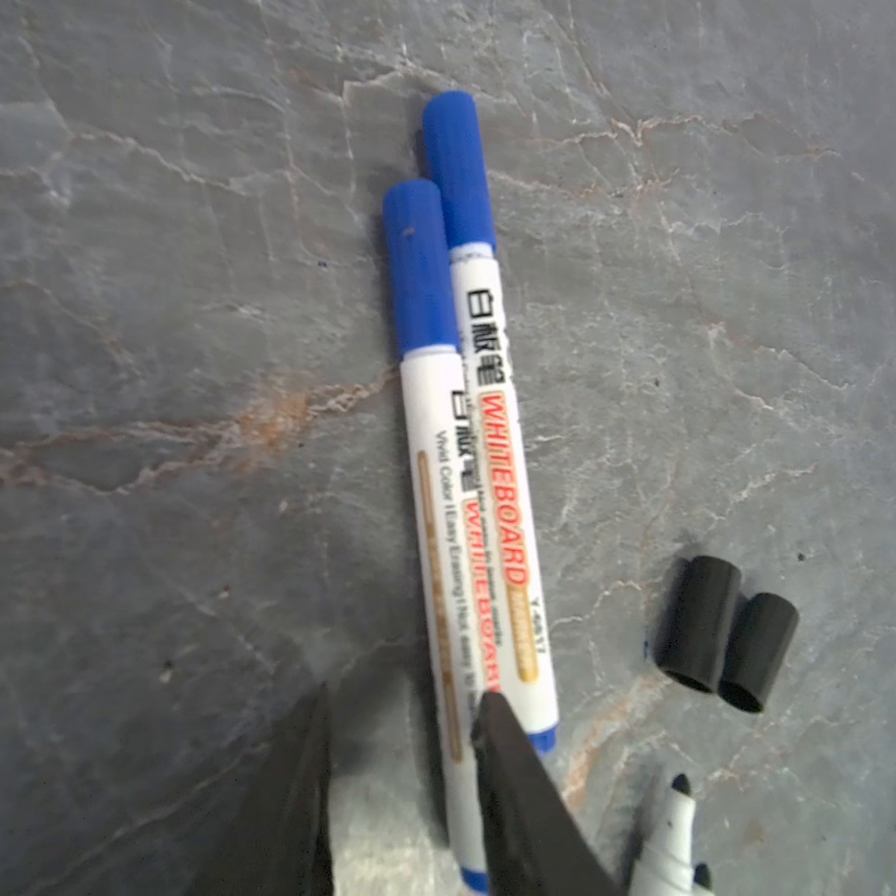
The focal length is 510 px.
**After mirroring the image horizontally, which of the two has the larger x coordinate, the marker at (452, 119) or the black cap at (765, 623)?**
the marker

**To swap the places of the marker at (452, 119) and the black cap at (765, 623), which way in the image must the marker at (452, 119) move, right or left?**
right

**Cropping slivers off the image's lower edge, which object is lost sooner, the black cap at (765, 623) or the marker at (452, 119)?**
the black cap

